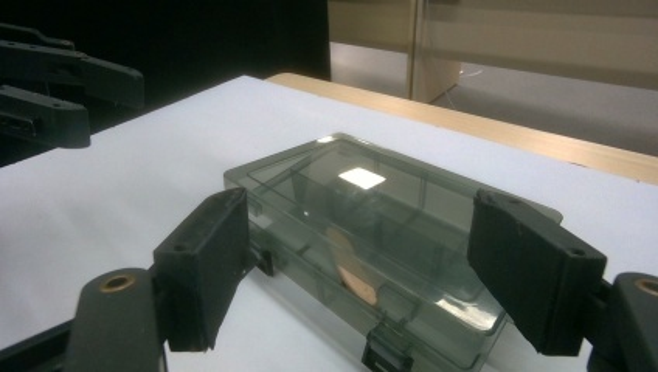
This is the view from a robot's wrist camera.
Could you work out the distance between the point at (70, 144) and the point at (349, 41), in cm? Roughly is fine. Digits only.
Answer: 198
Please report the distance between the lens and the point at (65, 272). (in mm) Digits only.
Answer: 275
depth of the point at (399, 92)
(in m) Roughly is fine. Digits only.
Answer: 2.07
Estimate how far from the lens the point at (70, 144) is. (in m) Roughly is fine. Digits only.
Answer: 0.18
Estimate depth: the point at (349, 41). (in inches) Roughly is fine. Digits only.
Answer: 77
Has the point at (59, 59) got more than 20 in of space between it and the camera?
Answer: no
